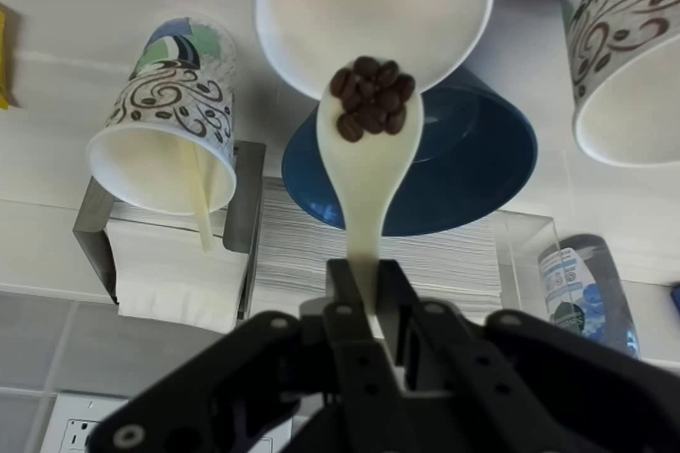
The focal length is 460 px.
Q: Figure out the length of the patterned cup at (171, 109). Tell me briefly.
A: Estimated 11.9 centimeters.
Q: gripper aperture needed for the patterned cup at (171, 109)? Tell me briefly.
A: About 7.1 centimeters, judging by the image.
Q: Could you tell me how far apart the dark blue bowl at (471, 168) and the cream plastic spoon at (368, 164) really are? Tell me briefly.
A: Estimated: 23.7 centimeters.
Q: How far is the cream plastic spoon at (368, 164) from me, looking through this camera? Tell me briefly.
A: Estimated at 17.0 centimeters.
